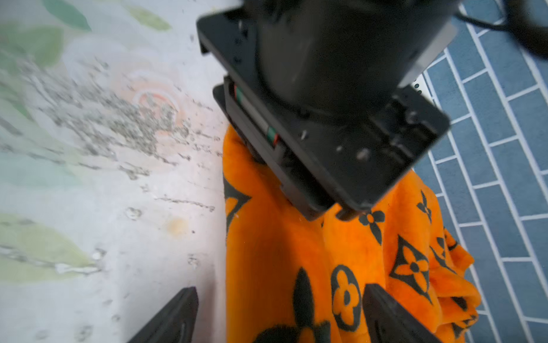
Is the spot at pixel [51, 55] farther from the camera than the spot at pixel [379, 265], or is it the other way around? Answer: It's the spot at pixel [379, 265].
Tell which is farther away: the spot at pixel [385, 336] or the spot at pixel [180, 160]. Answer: I'd go with the spot at pixel [180, 160].
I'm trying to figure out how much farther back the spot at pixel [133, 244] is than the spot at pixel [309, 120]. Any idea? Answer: I'd say 4 cm.
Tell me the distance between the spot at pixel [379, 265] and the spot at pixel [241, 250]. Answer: About 18 cm, straight-line.
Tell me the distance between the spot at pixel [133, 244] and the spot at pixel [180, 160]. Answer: It's about 6 cm.
